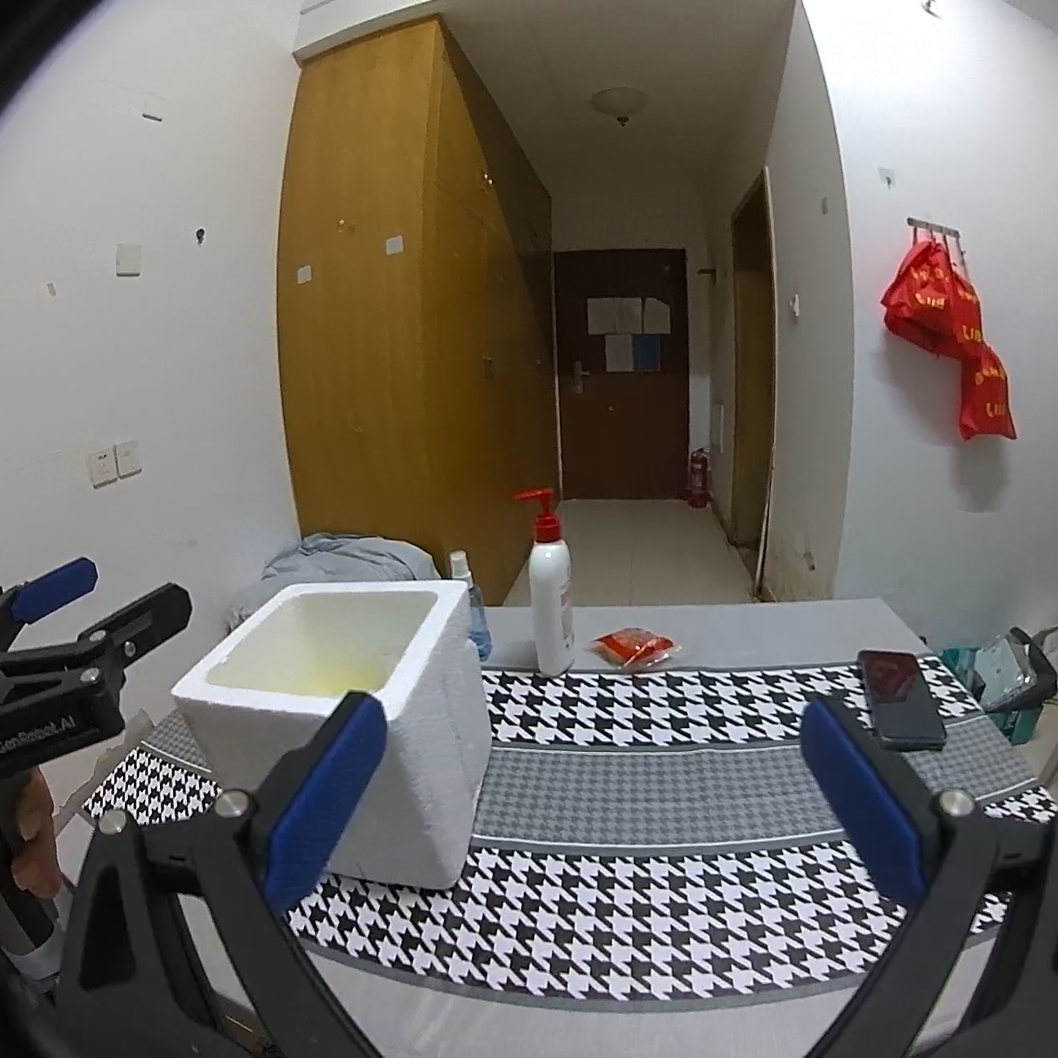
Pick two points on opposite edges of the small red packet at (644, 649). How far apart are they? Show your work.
Actual size ≈ 9.0 cm
Endpoints: (596, 649), (675, 649)
Size in the image = 675 - 596 = 79 px
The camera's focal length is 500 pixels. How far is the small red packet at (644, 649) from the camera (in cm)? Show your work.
Distance from the camera = focal length × actual size / size in the image = 500 × 9.0 / 79 = 57.0 cm
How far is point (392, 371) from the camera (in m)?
1.416
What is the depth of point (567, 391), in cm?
382.7
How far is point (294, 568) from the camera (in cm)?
144.0
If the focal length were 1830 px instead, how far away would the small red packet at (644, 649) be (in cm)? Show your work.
Distance from the camera = focal length × actual size / size in the image = 1830 × 9.0 / 79 = 208.5 cm
